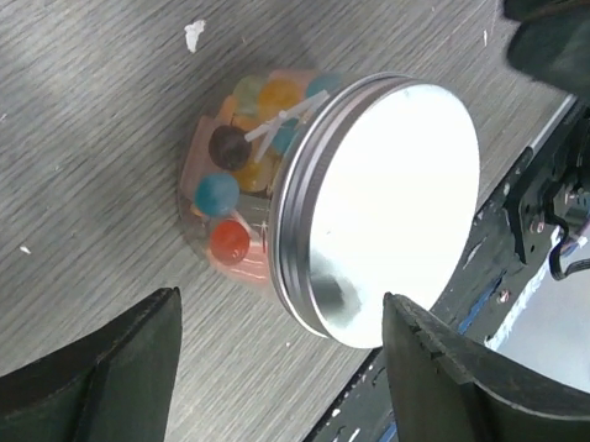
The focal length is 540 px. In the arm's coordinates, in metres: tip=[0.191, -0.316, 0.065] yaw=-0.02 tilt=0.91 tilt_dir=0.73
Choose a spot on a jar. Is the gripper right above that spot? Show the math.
Jar: at (326, 194)
Where the gripper would land: (279, 299)
Gap right in the picture ≈ 0.004 m
Gap up in the picture ≈ 0.031 m
Picture right, in the arm's axes = (cos(yaw), sin(yaw)) = (cos(-0.02), sin(-0.02)) = (1.000, -0.020)
Picture up, in the arm's axes = (-sin(yaw), cos(yaw)) = (0.020, 1.000)
Move = gap right * picture right + gap up * picture up = 0.004 * (1.000, -0.020) + 0.031 * (0.020, 1.000) = (0.005, 0.031) m
Goal = tip + move = (0.191, -0.316) + (0.005, 0.031) = (0.196, -0.285) m
Distance to move = sqrt(0.005^2 + 0.031^2) = 0.031 m
Lined up (within 0.02 m)? 0.031 >= 0.02, so no
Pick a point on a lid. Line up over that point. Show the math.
Lid: at (374, 201)
Where the gripper would land: (279, 299)
Gap right in the picture ≈ 0.024 m
Gap up in the picture ≈ 0.026 m
Picture right, in the arm's axes = (cos(yaw), sin(yaw)) = (cos(-0.02), sin(-0.02)) = (1.000, -0.020)
Picture up, in the arm's axes = (-sin(yaw), cos(yaw)) = (0.020, 1.000)
Move = gap right * picture right + gap up * picture up = 0.024 * (1.000, -0.020) + 0.026 * (0.020, 1.000) = (0.025, 0.026) m
Goal = tip + move = (0.191, -0.316) + (0.025, 0.026) = (0.216, -0.290) m
Distance to move = sqrt(0.025^2 + 0.026^2) = 0.036 m
Lined up already (within 0.02 m)? 0.036 >= 0.02, so no
